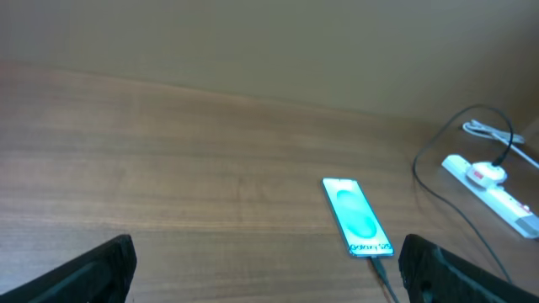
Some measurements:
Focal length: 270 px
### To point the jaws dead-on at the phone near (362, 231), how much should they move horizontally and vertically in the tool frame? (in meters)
right 0.135, down 0.206

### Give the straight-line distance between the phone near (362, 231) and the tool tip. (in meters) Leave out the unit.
0.342

